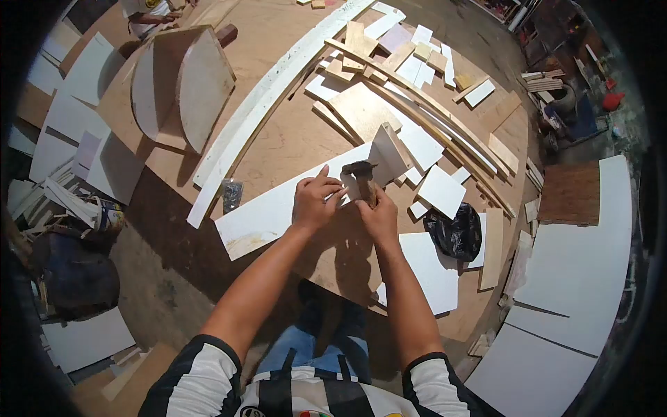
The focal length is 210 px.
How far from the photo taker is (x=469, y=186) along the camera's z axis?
62.7 centimetres

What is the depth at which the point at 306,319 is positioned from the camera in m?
1.06

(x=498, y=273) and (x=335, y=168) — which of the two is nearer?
(x=335, y=168)

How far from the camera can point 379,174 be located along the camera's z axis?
511 millimetres

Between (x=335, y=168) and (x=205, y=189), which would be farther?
(x=205, y=189)

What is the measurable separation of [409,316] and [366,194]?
0.885 ft

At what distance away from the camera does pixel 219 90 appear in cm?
57.0

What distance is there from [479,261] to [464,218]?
0.18 metres

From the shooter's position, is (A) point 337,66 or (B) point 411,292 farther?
(A) point 337,66

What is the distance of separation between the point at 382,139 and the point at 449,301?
0.53 metres

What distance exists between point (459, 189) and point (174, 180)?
977 millimetres

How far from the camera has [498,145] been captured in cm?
64.5

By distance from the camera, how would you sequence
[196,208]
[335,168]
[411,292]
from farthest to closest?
[196,208] > [335,168] > [411,292]

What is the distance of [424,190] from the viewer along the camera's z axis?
24.10 inches

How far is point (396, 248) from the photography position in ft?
1.33

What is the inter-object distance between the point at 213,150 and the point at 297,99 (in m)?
0.33

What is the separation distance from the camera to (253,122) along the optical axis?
0.61 m

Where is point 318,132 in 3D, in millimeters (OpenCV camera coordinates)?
(-41, -213, 647)

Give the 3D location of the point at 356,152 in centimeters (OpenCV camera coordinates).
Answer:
(6.2, -11.9, 51.5)

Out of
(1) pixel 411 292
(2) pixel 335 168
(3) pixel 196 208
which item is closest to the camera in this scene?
(1) pixel 411 292

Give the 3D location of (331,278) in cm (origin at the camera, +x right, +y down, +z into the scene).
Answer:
(0.1, 22.8, 59.8)

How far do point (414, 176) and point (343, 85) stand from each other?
15.03 inches

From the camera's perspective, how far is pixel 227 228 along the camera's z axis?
49.0 centimetres
